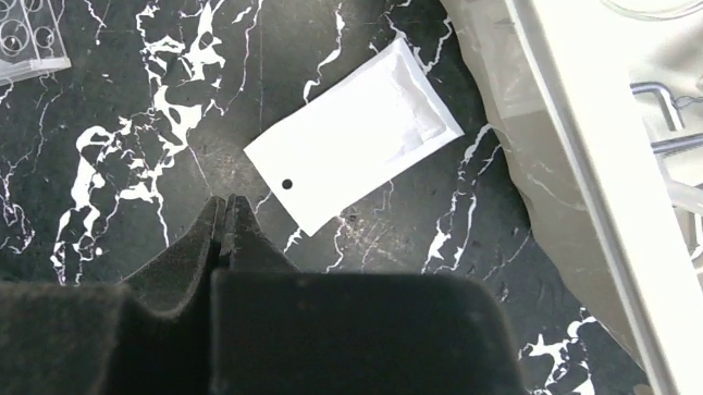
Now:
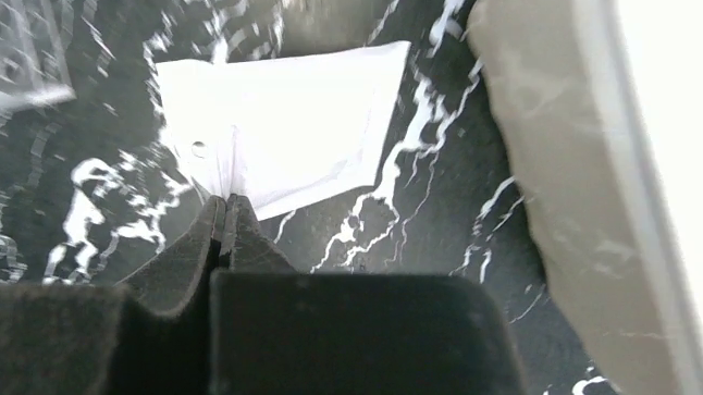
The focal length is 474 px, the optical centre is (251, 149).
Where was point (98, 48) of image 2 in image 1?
[92, 19]
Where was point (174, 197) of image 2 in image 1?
[170, 158]
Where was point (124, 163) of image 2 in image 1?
[123, 129]
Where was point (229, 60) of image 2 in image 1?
[213, 23]
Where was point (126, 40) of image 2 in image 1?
[117, 11]
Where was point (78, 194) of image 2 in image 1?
[81, 160]
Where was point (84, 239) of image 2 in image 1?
[88, 204]
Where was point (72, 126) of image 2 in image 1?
[71, 95]
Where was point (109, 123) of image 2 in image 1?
[106, 90]
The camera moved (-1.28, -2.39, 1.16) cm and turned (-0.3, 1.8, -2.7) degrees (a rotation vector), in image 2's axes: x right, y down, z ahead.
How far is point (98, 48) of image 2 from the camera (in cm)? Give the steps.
Same point in image 1: (92, 19)
Lens distortion: small
Corrected for the turn = (92, 19) rotated by (0.3, -1.8, 2.7) degrees = (81, 7)
Shift in y = 7 - 48 = -41 px
Pixels from centre = 7 - 149 = -142 px
Depth = (focal length * move down - pixels from centre * move ahead) / shift = (474 * (-2.39) - (-142) * 1.16) / (-41) = (-1132.86 - (-164.72)) / (-41) = -968.14 / (-41) = 23.6 cm
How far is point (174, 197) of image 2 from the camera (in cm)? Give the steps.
Same point in image 1: (170, 158)
Lens distortion: small
Corrected for the turn = (170, 158) rotated by (0.3, -1.8, 2.7) degrees = (154, 151)
Shift in y = 151 - 197 = -46 px
Pixels from centre = 151 - 149 = 2 px
Depth = (focal length * move down - pixels from centre * move ahead) / shift = (474 * (-2.39) - 2 * 1.16) / (-46) = (-1132.86 - 2.32) / (-46) = -1135.18 / (-46) = 24.7 cm
